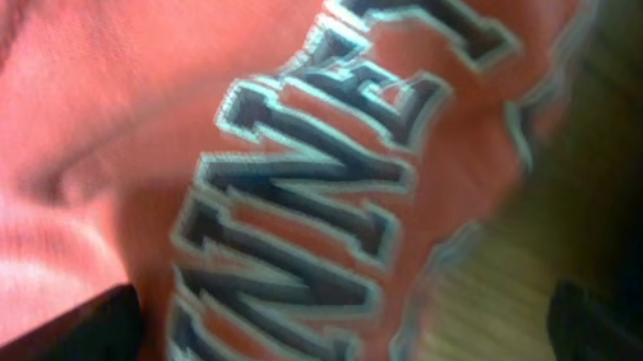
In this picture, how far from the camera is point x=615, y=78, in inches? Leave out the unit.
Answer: 5.3
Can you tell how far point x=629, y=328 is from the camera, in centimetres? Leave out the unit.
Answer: 6.9
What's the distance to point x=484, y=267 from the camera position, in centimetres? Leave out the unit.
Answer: 14.1
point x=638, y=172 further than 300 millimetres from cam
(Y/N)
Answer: N
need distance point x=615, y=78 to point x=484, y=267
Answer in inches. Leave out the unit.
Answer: 3.1
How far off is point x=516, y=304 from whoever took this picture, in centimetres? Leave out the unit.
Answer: 14.6
